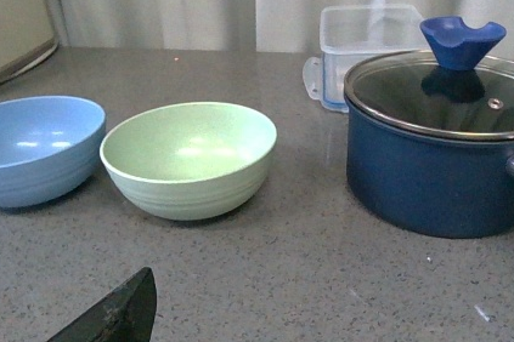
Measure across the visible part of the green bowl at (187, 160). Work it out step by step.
True size ≈ 12.2 cm
Edge pixels: (102, 161), (271, 161)
Apparent size = 271 - 102 = 169 px
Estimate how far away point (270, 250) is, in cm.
34.3
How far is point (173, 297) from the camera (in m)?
0.30
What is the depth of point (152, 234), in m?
0.36
